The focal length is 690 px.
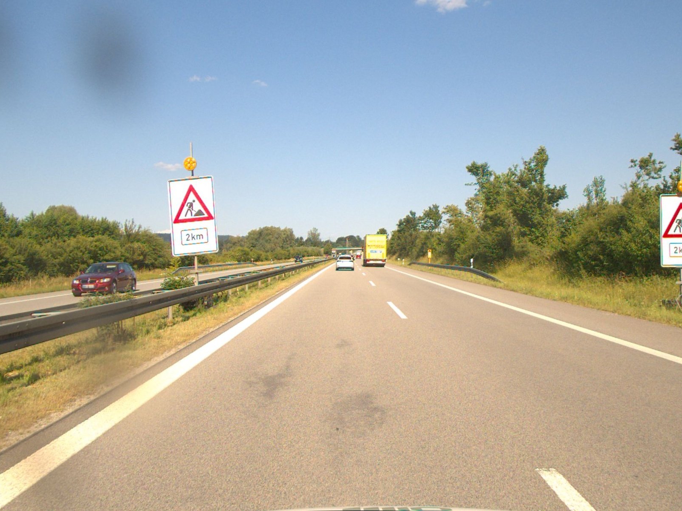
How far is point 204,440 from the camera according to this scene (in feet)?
18.5

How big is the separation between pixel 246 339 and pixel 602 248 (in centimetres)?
2455

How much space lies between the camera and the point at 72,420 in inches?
248

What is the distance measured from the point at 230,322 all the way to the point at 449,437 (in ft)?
32.4

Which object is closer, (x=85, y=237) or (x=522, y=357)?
(x=522, y=357)

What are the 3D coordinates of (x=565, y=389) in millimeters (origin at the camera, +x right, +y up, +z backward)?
(2560, -1456, -7779)

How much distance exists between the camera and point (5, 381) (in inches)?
310

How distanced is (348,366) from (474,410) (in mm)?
2913

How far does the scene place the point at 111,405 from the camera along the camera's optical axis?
6.88 m

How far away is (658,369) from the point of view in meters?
9.20

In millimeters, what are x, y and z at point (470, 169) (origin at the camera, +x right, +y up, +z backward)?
(14344, 9078, -75885)

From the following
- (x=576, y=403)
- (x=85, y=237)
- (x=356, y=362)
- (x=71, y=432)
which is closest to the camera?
(x=71, y=432)

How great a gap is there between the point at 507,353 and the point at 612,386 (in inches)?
107

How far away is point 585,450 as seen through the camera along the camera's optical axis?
5.43m

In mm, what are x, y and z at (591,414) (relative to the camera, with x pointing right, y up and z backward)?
(2459, -1487, -6695)

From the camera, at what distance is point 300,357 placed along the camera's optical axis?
10186 millimetres

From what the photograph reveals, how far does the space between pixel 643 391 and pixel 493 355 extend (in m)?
2.94

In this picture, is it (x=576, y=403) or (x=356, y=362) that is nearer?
(x=576, y=403)

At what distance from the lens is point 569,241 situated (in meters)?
38.1

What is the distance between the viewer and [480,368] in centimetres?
921

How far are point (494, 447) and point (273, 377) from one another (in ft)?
12.1

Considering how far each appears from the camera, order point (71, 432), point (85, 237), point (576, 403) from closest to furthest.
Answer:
point (71, 432) → point (576, 403) → point (85, 237)

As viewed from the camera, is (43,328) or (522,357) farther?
(522,357)
